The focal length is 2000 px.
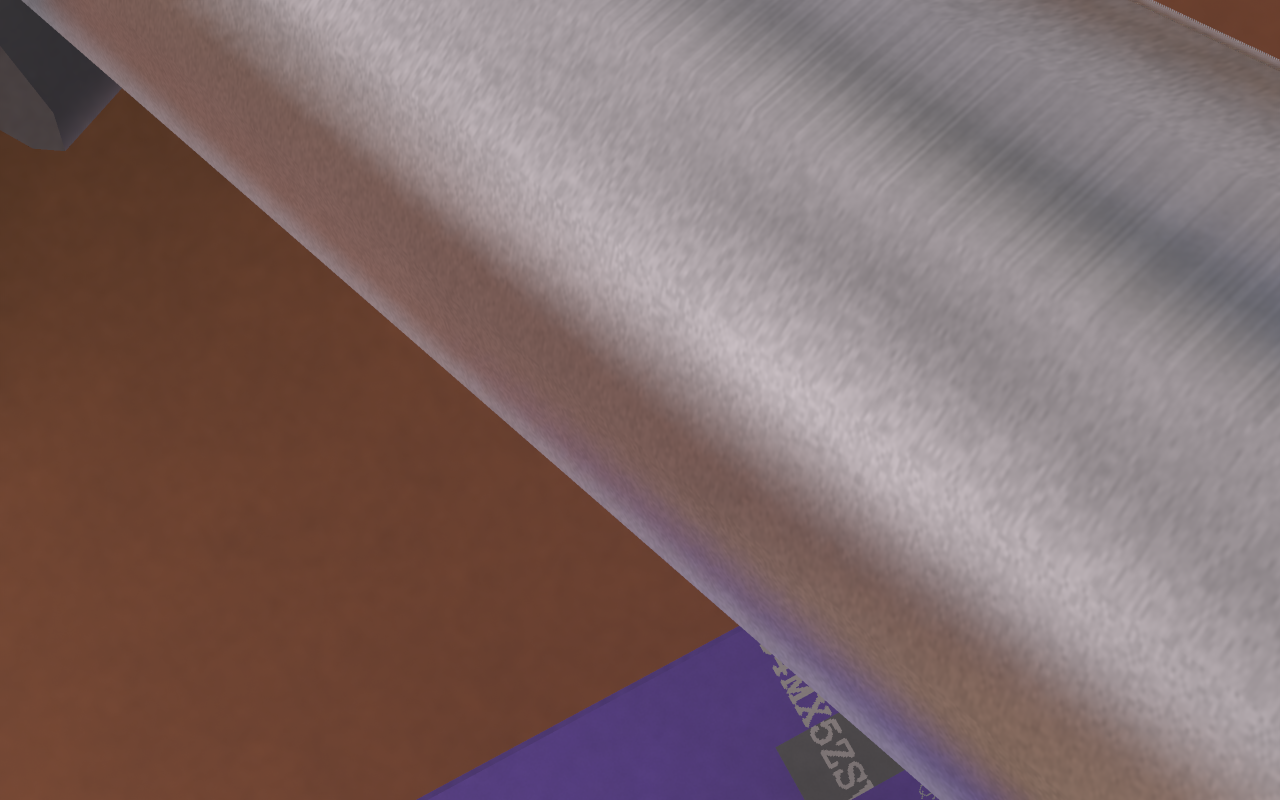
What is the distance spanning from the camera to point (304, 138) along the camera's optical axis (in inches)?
9.92

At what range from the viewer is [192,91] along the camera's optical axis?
0.276 metres

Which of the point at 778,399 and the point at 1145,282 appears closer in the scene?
the point at 1145,282

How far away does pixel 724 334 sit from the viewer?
196 mm

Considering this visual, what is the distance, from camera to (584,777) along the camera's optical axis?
60.9 centimetres

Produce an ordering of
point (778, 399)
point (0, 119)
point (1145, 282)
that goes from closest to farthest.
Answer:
point (1145, 282)
point (778, 399)
point (0, 119)

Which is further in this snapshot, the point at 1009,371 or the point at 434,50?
the point at 434,50

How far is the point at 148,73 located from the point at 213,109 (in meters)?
0.023

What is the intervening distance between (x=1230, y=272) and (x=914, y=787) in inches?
18.05

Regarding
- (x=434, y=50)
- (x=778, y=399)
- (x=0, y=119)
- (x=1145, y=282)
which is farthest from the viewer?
(x=0, y=119)

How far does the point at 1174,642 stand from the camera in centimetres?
16.0

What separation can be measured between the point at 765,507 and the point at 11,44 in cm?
20.3

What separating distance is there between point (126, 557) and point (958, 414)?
4.481ft

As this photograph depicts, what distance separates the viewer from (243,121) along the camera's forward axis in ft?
0.866

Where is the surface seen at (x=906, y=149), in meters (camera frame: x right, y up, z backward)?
(0.025, 0.024, -0.190)

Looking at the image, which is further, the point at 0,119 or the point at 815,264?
the point at 0,119

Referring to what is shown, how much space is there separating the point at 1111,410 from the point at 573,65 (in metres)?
0.077

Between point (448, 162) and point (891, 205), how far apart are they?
6.2cm

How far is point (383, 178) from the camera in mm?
239

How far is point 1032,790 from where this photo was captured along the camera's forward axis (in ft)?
0.579

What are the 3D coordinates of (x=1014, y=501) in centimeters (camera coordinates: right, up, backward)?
(3.2, -0.9, -17.2)

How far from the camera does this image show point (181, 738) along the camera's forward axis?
143.6cm

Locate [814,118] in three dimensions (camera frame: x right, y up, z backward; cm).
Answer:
(1.7, 2.8, -19.6)
